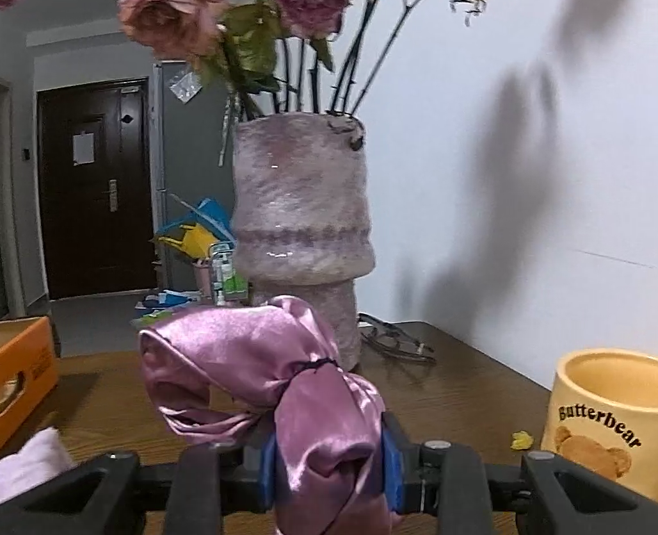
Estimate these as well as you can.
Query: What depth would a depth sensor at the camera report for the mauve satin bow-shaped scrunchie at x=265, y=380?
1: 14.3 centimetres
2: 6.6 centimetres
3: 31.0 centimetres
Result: 1
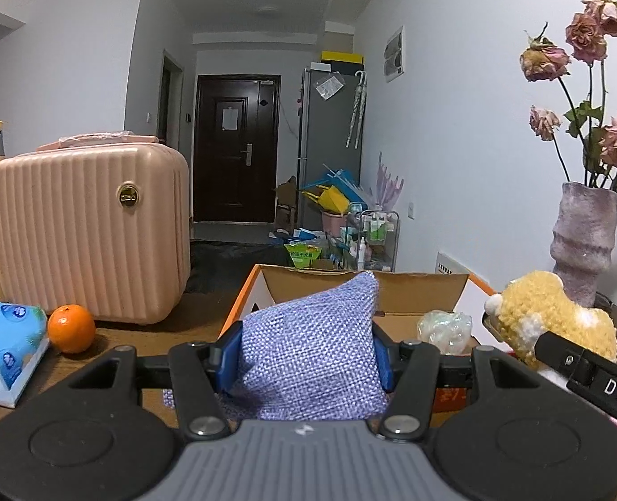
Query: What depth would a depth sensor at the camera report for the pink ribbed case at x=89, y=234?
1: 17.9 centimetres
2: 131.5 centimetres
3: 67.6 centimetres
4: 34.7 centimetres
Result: 4
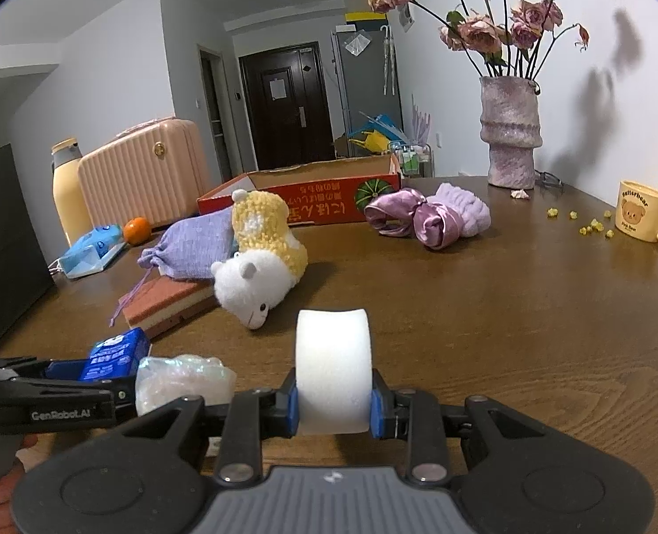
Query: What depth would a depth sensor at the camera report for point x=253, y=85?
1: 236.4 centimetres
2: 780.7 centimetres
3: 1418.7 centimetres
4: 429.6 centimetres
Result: 4
